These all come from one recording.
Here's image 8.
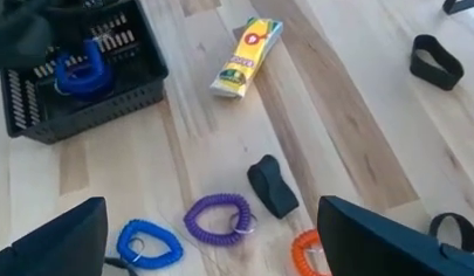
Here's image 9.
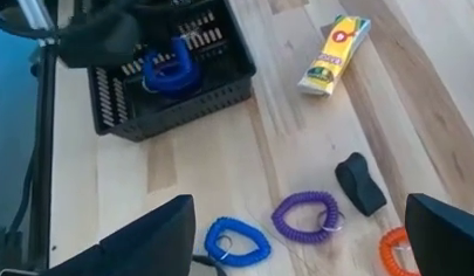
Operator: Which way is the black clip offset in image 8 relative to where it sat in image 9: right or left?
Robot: left
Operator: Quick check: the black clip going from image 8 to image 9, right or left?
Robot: right
